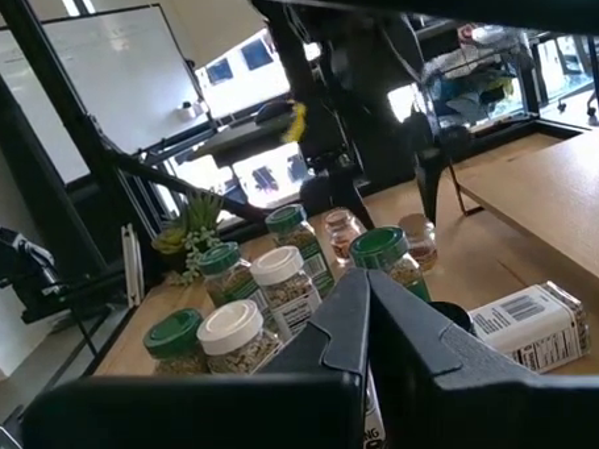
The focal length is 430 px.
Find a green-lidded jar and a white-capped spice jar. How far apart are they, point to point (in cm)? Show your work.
Green-lidded jar: at (381, 245), depth ~ 31.2 cm
White-capped spice jar: at (294, 299), depth ~ 35.5 cm
Difference in the image plane ~ 8.3 cm
Depth difference = 35.5 - 31.2 = 4.3 cm
Straight-line distance = sqrt(difference in the image plane**2 + depth difference**2) = sqrt(8.3**2 + 4.3**2) = 9.3 cm
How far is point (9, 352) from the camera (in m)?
2.77
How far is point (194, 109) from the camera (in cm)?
256.1
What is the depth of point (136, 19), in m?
2.22
